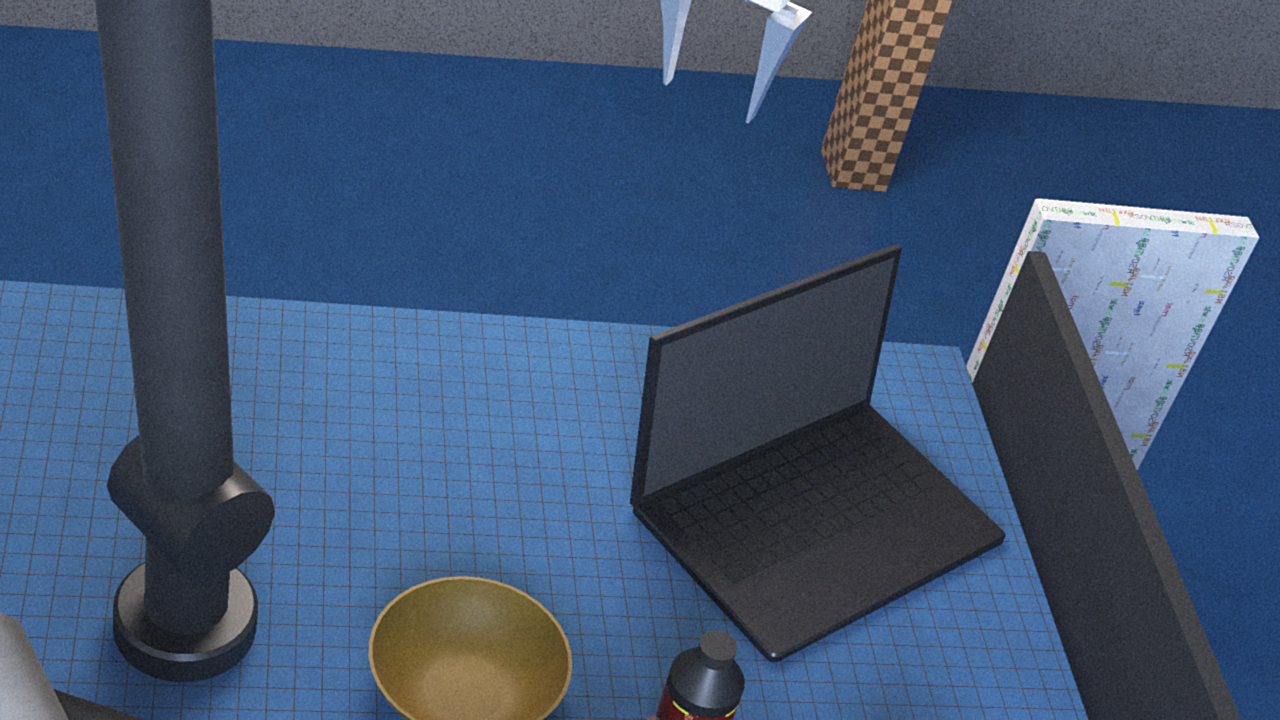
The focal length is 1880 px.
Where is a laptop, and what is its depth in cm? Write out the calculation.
Pixel: (794, 462)
Opposite edges: (738, 303), (857, 619)
Span in the image = √((857 − 738)² + (619 − 303)²) = 338 px
Real span ≈ 30.6 cm
Depth = focal length × real span ÷ span in the image = 1880 × 30.6 ÷ 338 = 170.2 cm
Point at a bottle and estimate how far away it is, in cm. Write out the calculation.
Pixel: (703, 681)
Opposite edges: (670, 668), (742, 692)
Span in the image = √((742 − 670)² + (692 − 668)²) = 76 px
Real span ≈ 6.0 cm
Depth = focal length × real span ÷ span in the image = 1880 × 6.0 ÷ 76 = 148.4 cm
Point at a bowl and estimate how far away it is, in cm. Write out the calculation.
Pixel: (469, 653)
Opposite edges: (369, 648), (569, 648)
Span in the image = 569 − 369 = 200 px
Real span ≈ 16.5 cm
Depth = focal length × real span ÷ span in the image = 1880 × 16.5 ÷ 200 = 155.1 cm
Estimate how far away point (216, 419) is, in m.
1.36
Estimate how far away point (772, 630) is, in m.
1.66
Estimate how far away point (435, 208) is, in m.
3.44
